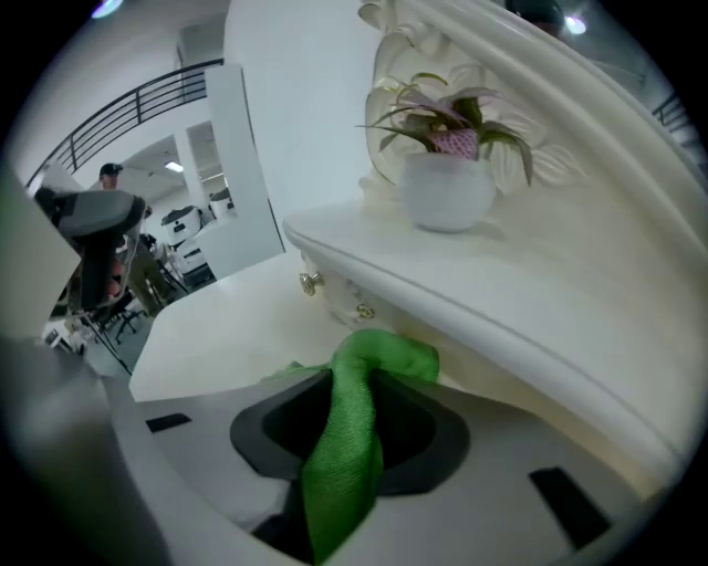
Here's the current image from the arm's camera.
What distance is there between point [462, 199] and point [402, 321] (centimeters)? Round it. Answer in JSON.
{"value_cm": 8}
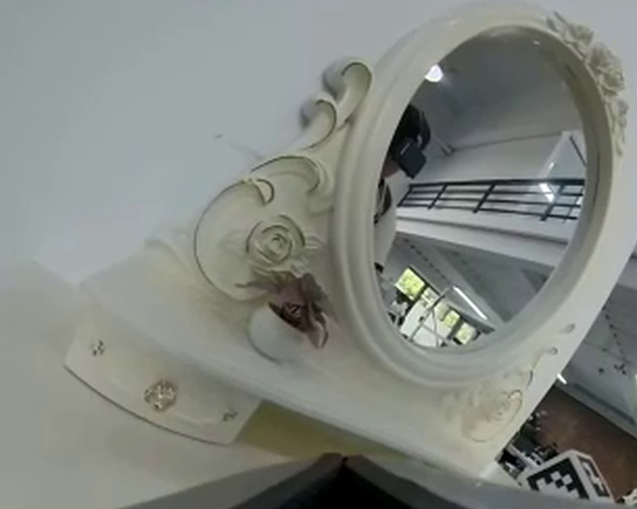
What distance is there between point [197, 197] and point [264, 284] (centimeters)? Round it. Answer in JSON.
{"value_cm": 14}
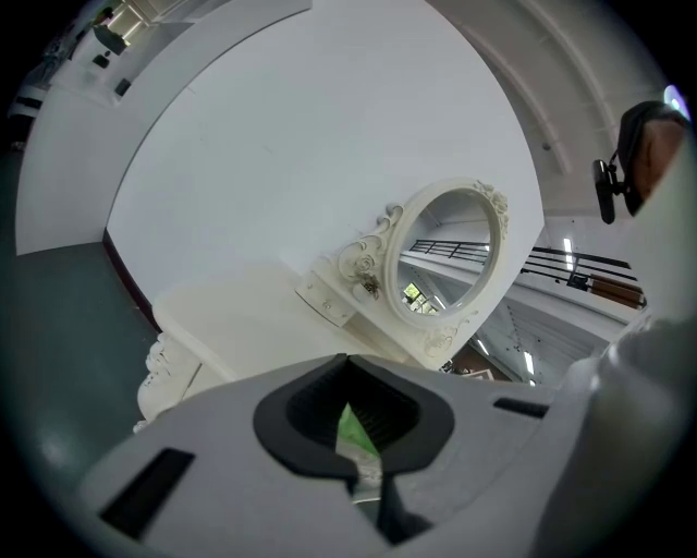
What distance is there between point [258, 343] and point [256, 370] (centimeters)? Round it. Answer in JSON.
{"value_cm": 4}
